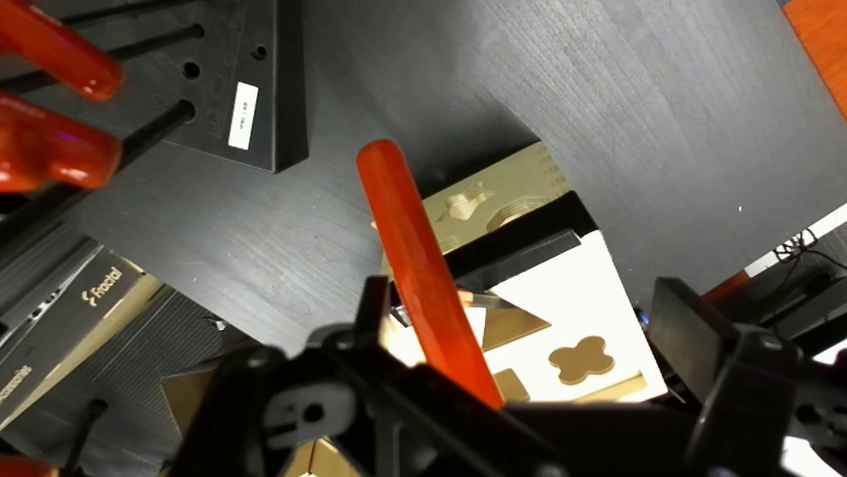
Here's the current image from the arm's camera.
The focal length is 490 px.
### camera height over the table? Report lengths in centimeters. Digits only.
36.9

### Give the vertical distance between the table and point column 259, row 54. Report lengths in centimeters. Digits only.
3.2

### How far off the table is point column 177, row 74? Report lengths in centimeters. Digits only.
3.8

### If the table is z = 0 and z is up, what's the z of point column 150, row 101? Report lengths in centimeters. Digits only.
3.9

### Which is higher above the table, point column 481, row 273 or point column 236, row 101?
point column 481, row 273

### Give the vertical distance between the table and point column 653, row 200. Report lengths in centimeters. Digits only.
0.0

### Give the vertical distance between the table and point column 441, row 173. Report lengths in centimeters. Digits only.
0.0

